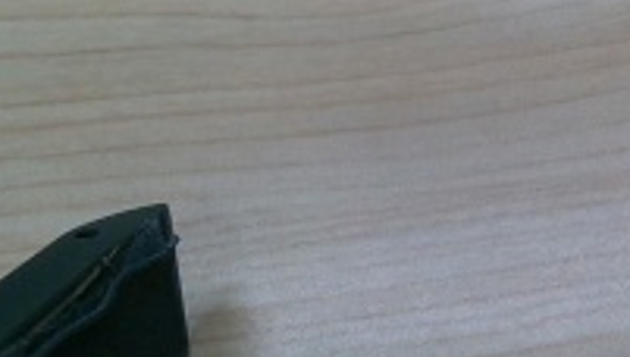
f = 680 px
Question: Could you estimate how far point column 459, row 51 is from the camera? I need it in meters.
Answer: 0.118 m

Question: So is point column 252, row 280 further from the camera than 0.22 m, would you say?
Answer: nope

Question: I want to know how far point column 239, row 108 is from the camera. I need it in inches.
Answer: 4.7 in

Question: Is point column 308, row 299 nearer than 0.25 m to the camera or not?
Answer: yep

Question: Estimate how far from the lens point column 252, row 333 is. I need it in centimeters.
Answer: 10.1 cm

